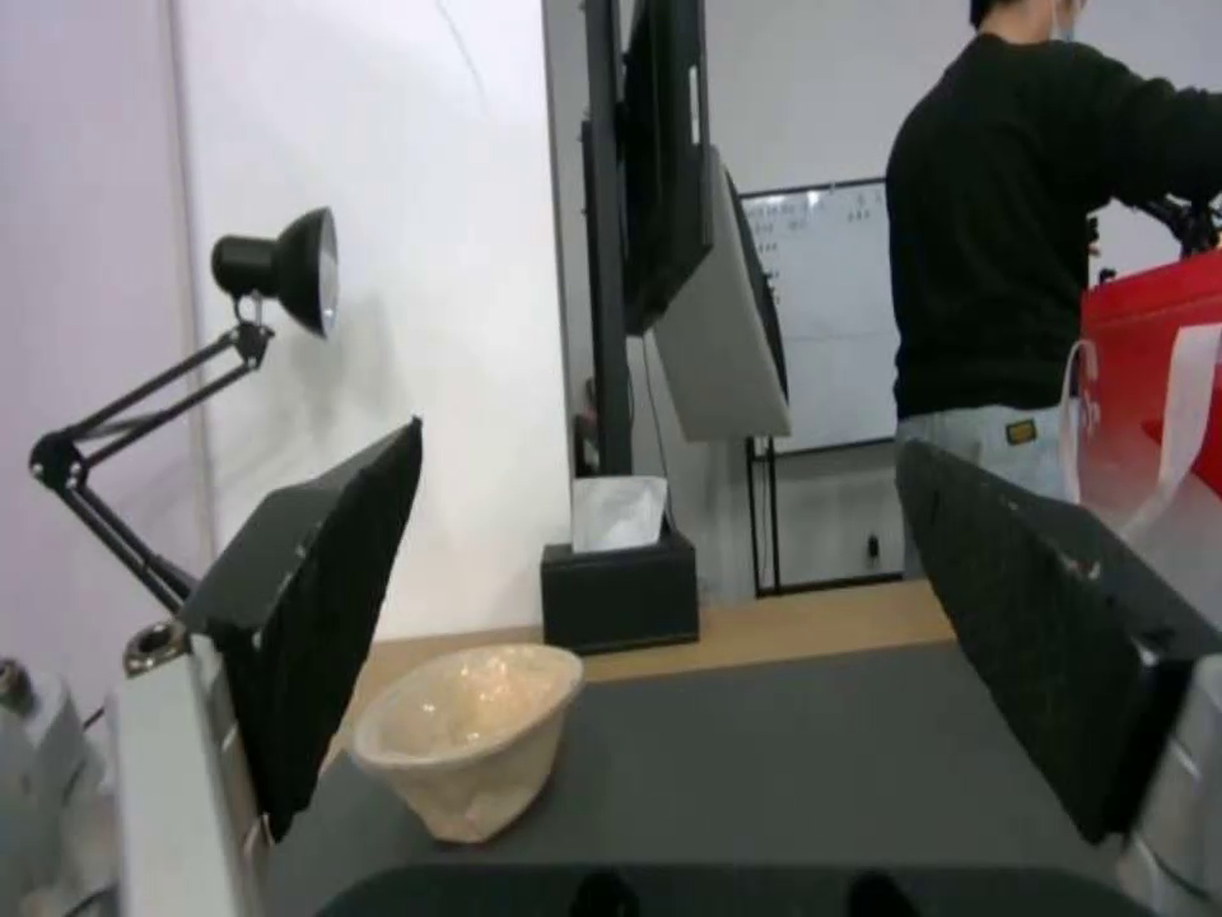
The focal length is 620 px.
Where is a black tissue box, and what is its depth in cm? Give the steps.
Location: (609, 600)
Opposite edges: (543, 602), (696, 586)
Size in the image = √((696 − 543)² + (602 − 586)²) = 154 px
Actual size ≈ 19.4 cm
Distance from the camera = focal length × actual size / size in the image = 620 × 19.4 / 154 = 78.1 cm
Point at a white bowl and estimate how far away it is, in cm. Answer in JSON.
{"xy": [465, 778], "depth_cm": 41.8}
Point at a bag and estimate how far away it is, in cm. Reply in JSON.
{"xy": [1143, 450], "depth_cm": 50.2}
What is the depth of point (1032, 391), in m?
1.180
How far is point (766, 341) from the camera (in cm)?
195.2
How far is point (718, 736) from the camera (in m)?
0.551
